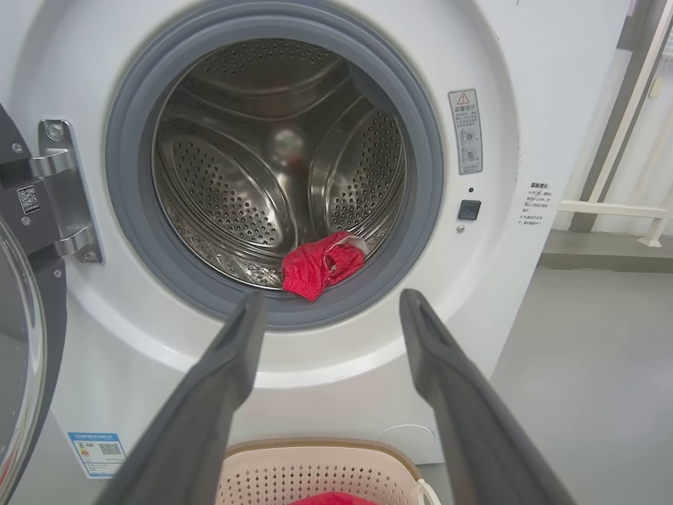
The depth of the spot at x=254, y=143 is 65.3 cm.
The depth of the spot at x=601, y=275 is 128.8 cm.
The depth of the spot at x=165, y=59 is 27.0 cm.
